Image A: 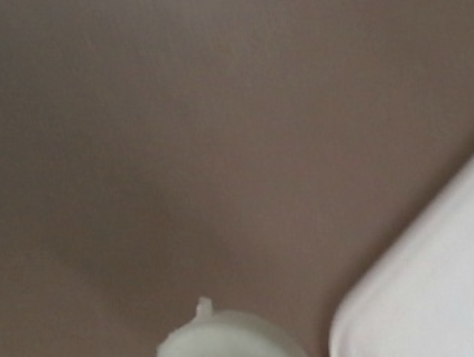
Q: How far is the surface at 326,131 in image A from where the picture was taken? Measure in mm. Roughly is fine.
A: 264 mm.
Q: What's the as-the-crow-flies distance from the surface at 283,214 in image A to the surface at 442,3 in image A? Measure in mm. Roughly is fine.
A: The distance is about 114 mm.
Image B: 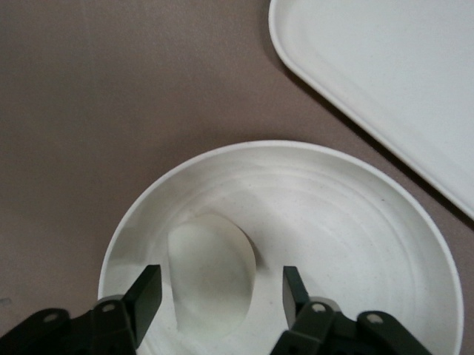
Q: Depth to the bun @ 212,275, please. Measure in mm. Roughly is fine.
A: Roughly 133 mm from the viewpoint.
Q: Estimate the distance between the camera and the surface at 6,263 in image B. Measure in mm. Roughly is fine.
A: 192 mm.
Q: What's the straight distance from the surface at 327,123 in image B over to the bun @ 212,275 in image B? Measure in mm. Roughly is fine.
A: Close to 104 mm.
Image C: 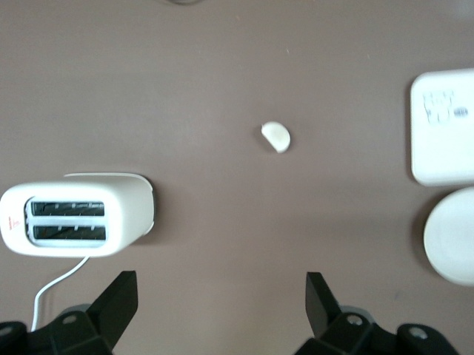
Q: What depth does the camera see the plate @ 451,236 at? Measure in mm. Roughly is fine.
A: About 591 mm from the camera.
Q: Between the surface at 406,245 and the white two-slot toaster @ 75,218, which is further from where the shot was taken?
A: The surface at 406,245 is further.
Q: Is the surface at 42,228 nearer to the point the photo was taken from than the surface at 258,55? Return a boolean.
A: true
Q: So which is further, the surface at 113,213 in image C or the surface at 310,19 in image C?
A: The surface at 310,19 in image C, I'd say.
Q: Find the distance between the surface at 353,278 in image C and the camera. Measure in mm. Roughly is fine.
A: Roughly 625 mm from the viewpoint.
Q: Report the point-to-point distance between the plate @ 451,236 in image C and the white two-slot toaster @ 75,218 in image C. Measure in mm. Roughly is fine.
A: Somewhere around 744 mm.
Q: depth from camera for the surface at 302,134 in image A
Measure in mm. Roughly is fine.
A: 265 mm.
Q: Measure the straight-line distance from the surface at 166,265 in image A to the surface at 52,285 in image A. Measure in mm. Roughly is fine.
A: roughly 55 mm
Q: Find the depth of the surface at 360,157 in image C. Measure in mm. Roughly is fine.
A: Roughly 598 mm from the viewpoint.
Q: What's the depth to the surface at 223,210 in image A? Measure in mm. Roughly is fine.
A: It's roughly 269 mm from the lens.
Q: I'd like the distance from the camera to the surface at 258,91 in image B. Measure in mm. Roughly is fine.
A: Roughly 164 mm from the viewpoint.
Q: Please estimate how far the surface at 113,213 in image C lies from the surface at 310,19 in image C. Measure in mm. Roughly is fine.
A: About 529 mm.
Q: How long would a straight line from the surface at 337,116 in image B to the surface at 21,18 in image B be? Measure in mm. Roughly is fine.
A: That's roughly 195 mm.
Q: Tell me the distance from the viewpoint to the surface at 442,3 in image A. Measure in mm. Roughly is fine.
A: Somewhere near 259 mm.
